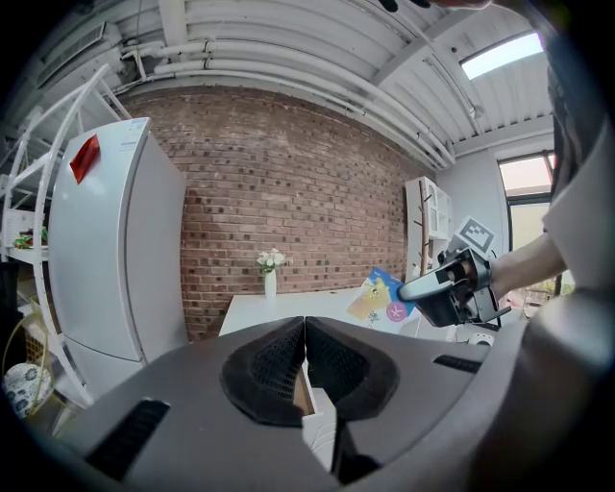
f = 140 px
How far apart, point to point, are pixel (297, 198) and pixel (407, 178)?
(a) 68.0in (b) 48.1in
a
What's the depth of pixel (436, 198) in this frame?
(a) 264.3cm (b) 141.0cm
b
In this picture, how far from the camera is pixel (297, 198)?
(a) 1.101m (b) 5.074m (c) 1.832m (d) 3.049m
a
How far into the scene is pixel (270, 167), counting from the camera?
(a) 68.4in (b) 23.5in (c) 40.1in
c
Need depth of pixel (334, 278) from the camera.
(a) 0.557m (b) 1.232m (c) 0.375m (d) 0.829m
b
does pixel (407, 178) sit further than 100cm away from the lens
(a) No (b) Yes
b
